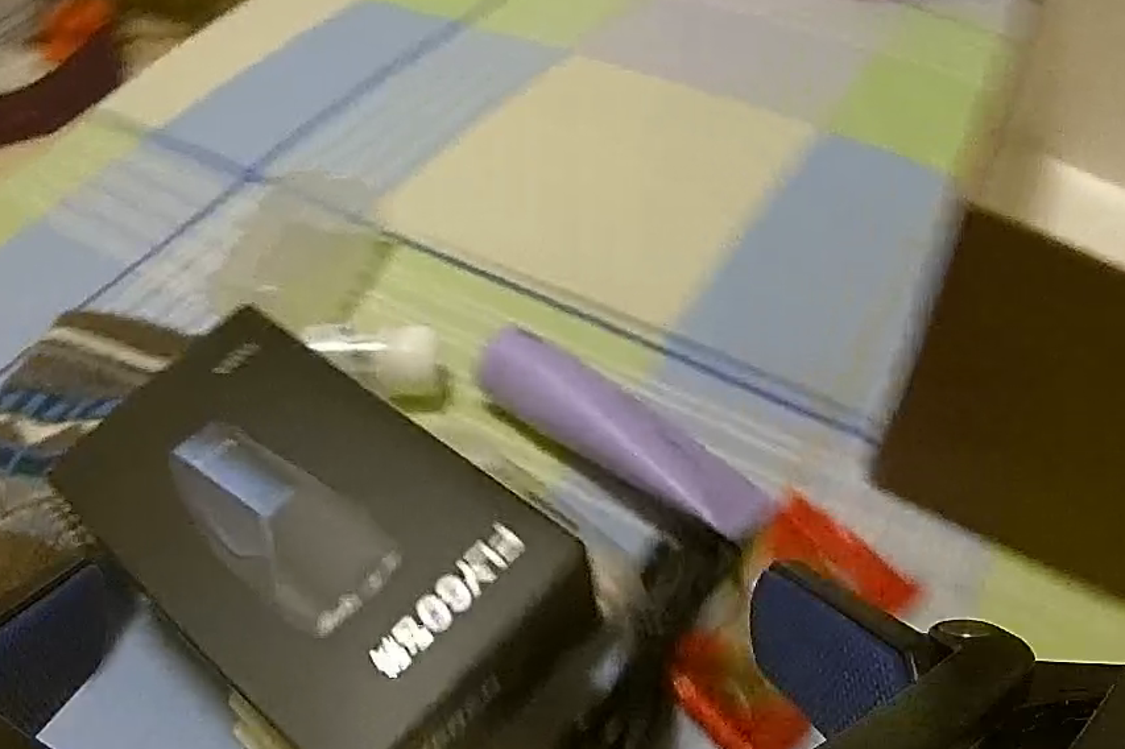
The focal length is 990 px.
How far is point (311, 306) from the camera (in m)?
0.405
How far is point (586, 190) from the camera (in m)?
0.443
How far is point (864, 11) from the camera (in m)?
0.548
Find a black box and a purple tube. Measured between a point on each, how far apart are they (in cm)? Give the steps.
Black box: pixel (362, 582), depth ~ 22.1 cm
Purple tube: pixel (551, 392), depth ~ 33.2 cm
Difference across the image ~ 6.8 cm
Depth difference = 33.2 - 22.1 = 11.1 cm
Distance = sqrt(difference across the image**2 + depth difference**2) = sqrt(6.8**2 + 11.1**2) = 13.0 cm
